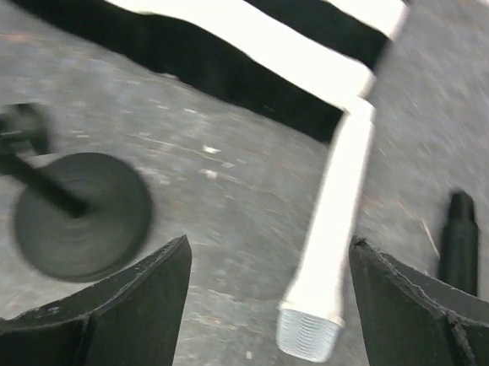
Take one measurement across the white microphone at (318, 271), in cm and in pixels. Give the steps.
Physical span ≈ 20.8 cm
Endpoints: (305, 359), (341, 119)
Span in the image = √((341 - 305)² + (359 - 119)²) = 243 px
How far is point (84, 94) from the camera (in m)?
0.348
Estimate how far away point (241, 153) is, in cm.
34.3
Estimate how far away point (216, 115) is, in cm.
35.3
